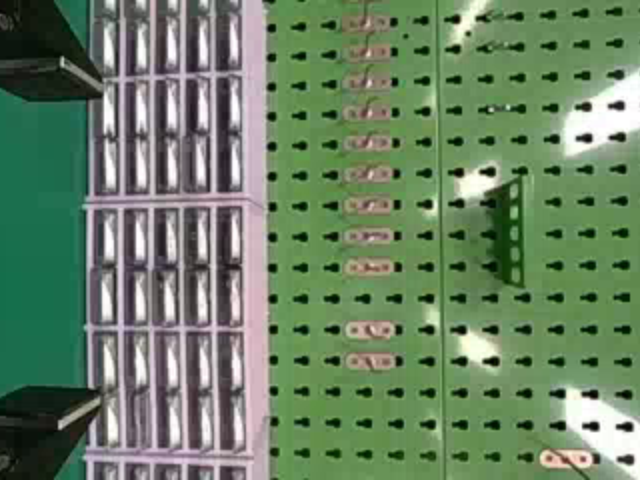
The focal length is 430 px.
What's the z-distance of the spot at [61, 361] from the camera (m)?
0.509
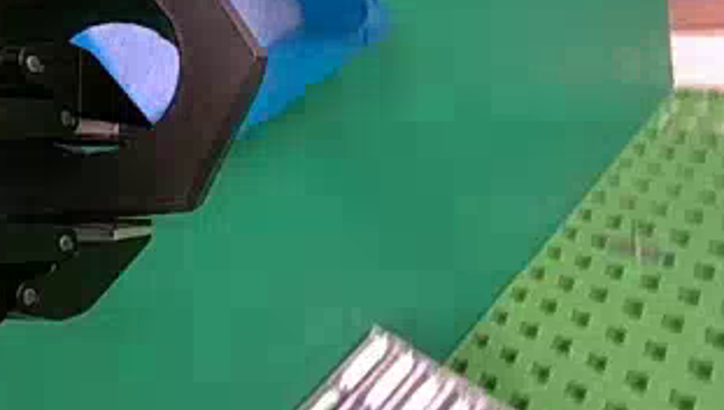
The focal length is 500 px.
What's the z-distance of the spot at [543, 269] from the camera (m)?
0.803
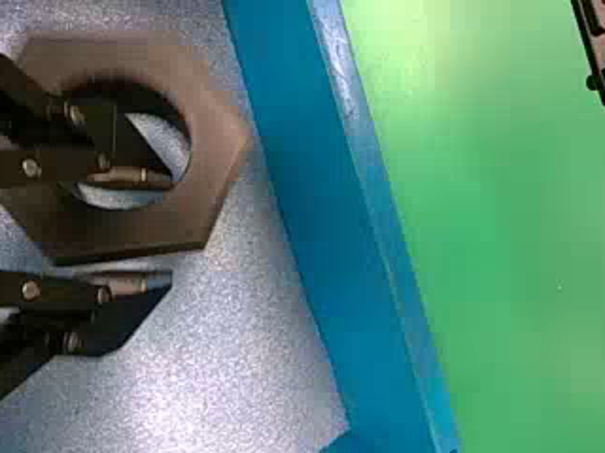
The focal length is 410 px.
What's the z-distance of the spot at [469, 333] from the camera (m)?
0.370
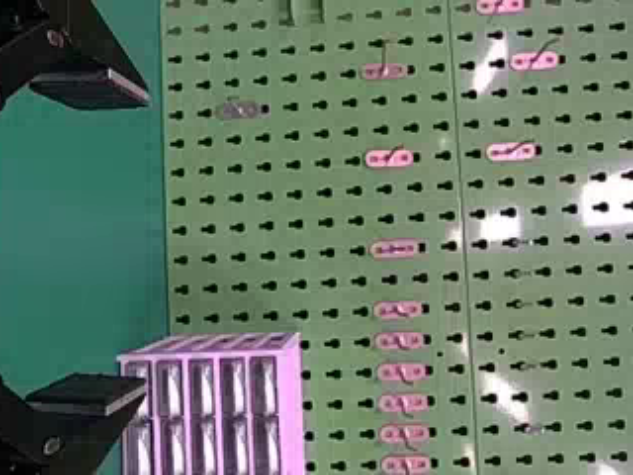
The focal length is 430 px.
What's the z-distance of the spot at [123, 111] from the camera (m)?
0.624
